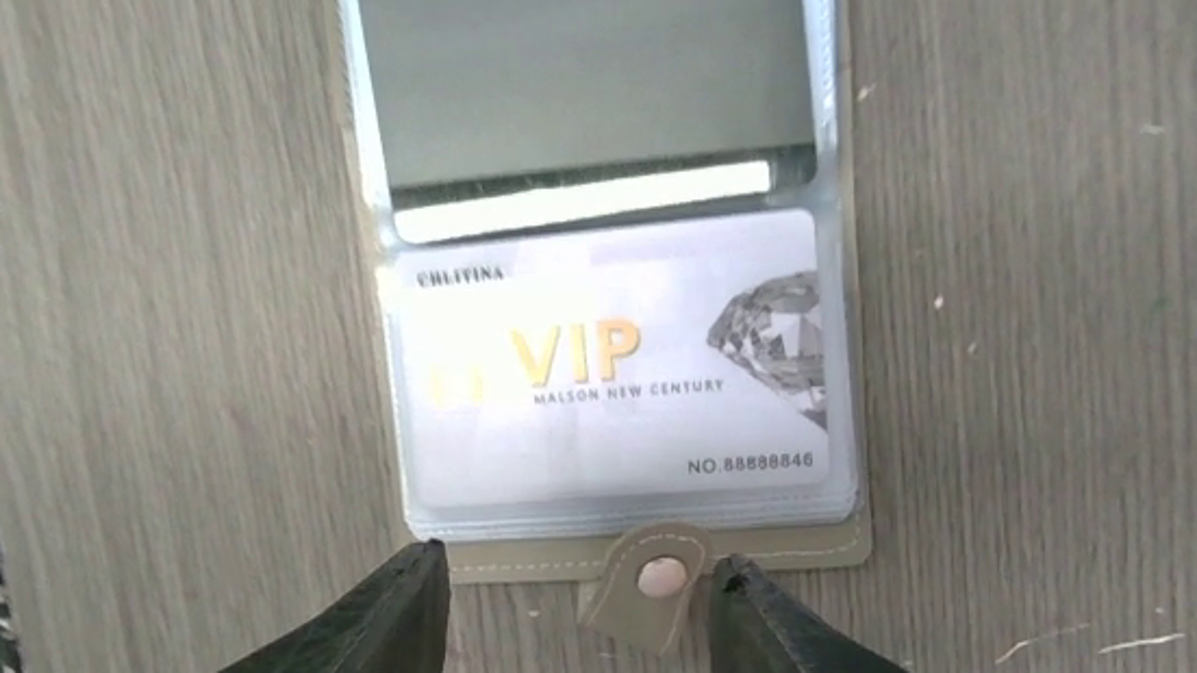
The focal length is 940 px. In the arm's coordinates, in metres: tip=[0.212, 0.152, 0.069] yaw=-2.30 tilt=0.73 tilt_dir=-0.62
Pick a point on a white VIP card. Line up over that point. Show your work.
White VIP card: pixel (620, 374)
Where the gripper would land: (597, 516)
Gap right in the image ~ 0.004 m
Gap up in the image ~ 0.029 m
Image right, in the arm's axes = (cos(yaw), sin(yaw)) = (cos(-2.30), sin(-2.30)) = (-0.666, -0.746)
Image up, in the arm's axes = (-sin(yaw), cos(yaw)) = (0.746, -0.666)
Move = gap right * image right + gap up * image up = 0.004 * (-0.666, -0.746) + 0.029 * (0.746, -0.666) = (0.019, -0.022) m
New position = tip + move = (0.212, 0.152) + (0.019, -0.022) = (0.231, 0.130) m
Distance to move = sqrt(0.019**2 + (-0.022)**2) = 0.029 m
Lined up before the move (within 0.02 m)? 0.029 >= 0.02, so no
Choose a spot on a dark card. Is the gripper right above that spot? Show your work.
Dark card: pixel (583, 57)
Where the gripper would land: (597, 516)
Gap right in the image ~ -0.003 m
Gap up in the image ~ 0.091 m
Image right, in the arm's axes = (cos(yaw), sin(yaw)) = (cos(-2.30), sin(-2.30)) = (-0.666, -0.746)
Image up, in the arm's axes = (-sin(yaw), cos(yaw)) = (0.746, -0.666)
Move = gap right * image right + gap up * image up = -0.003 * (-0.666, -0.746) + 0.091 * (0.746, -0.666) = (0.070, -0.058) m
New position = tip + move = (0.212, 0.152) + (0.070, -0.058) = (0.282, 0.094) m
Distance to move = sqrt(0.070**2 + (-0.058)**2) = 0.091 m
Lined up (within 0.02 m)? 0.091 >= 0.02, so no
